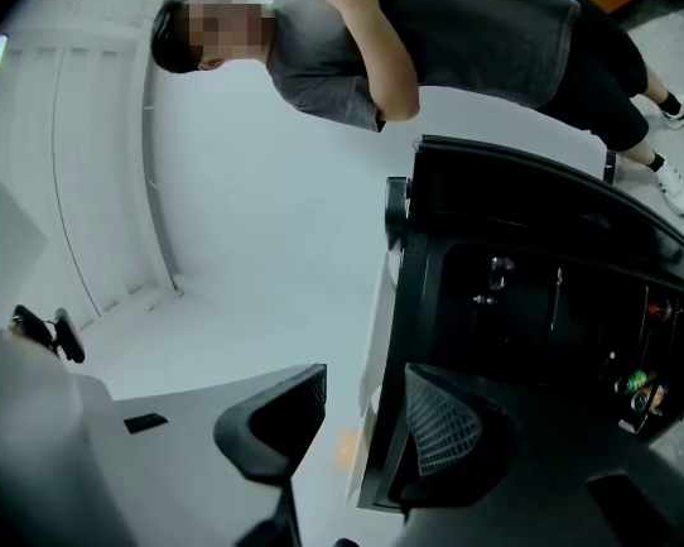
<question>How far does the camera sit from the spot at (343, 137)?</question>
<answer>About 68.4 centimetres.</answer>
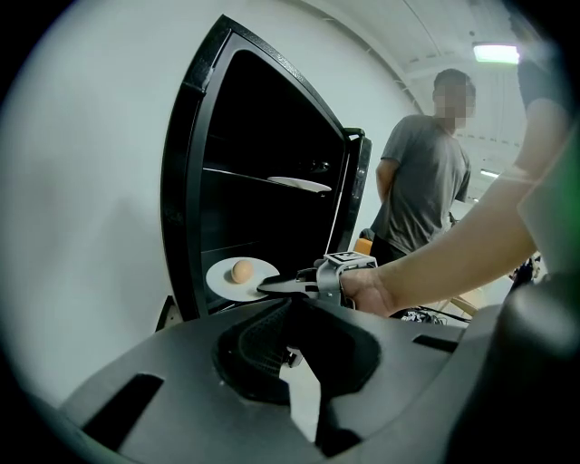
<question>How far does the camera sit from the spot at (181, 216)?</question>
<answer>About 10.3 centimetres.</answer>
